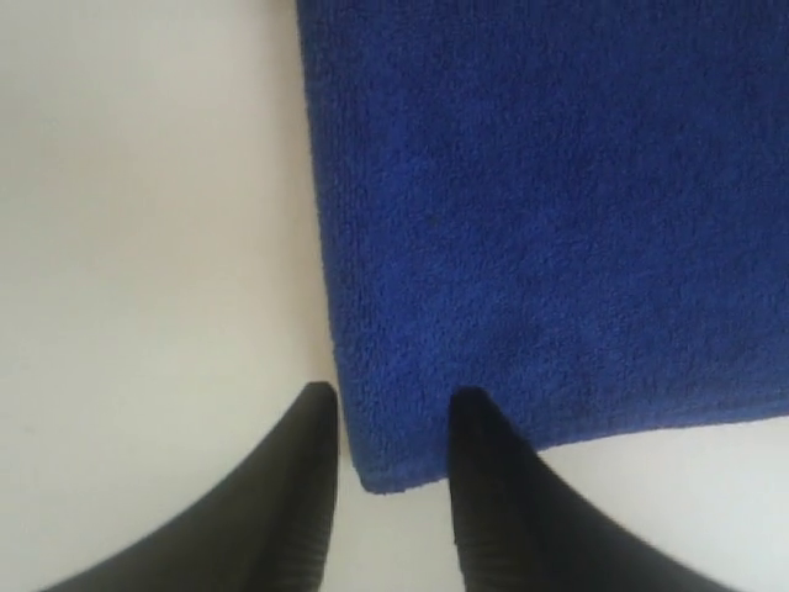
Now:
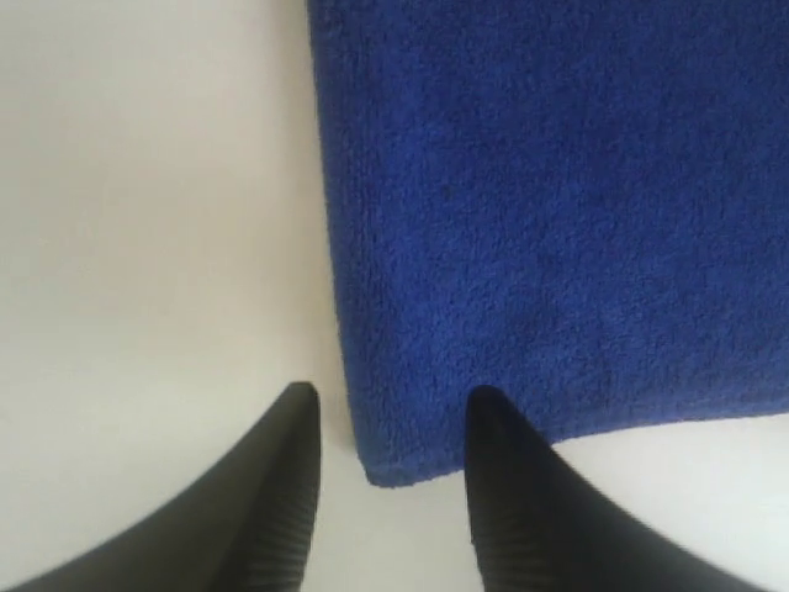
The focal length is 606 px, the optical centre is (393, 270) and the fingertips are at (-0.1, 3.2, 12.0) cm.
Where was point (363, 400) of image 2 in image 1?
[355, 413]
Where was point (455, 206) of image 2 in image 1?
[439, 233]
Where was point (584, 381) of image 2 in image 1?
[565, 392]
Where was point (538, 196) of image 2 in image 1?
[516, 221]
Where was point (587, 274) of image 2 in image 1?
[565, 292]
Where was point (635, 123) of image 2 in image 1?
[608, 152]
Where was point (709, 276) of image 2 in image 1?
[683, 292]
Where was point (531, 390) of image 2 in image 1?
[515, 401]
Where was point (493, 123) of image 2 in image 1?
[473, 157]
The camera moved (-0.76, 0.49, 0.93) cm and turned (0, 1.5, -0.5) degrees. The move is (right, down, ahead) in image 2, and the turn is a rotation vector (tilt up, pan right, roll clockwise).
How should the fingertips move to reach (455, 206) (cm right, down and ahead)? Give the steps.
Match in image 1: (439, 233)
Lens distortion: small
Without the rotation = (439, 233) rotated by (0, -1.5, 0.5) degrees = (423, 233)
Shift in x = 423 - 455 = -32 px
Pixels from centre = 423 - 393 = 30 px
Depth = (focal length * move right - pixels from centre * move ahead) / shift = (606 * (-0.76) - 30 * 0.93) / (-32) = (-460.56 - 27.9) / (-32) = -488.46 / (-32) = 15.3 cm
Right of the camera = (x - centre x) * depth / focal length = (455 - 393) * 15.3 / 606 = 1.6 cm
Down from the camera = (y - centre y) * depth / focal length = (206 - 270) * 15.3 / 606 = -1.6 cm
From the fingertips = (right, down, depth) - fingertips = (1.6, -1.6, 15.3) - (-0.1, 3.2, 12.0) = (1.7, -4.8, 3.3) cm
Between the fingers? no
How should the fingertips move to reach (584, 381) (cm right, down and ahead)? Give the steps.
Match in image 1: (565, 392)
Lens distortion: small
Without the rotation = (565, 392) rotated by (0, -1.5, 0.5) degrees = (547, 393)
Shift in x = 547 - 584 = -37 px
Pixels from centre = 547 - 393 = 154 px
Depth = (focal length * move right - pixels from centre * move ahead) / shift = (606 * (-0.76) - 154 * 0.93) / (-37) = (-460.56 - 143.22) / (-37) = -603.78 / (-37) = 16.3 cm
Right of the camera = (x - centre x) * depth / focal length = (584 - 393) * 16.3 / 606 = 5.1 cm
Down from the camera = (y - centre y) * depth / focal length = (381 - 270) * 16.3 / 606 = 3.0 cm
From the fingertips = (right, down, depth) - fingertips = (5.1, 3.0, 16.3) - (-0.1, 3.2, 12.0) = (5.2, -0.2, 4.3) cm
Between the fingers? no
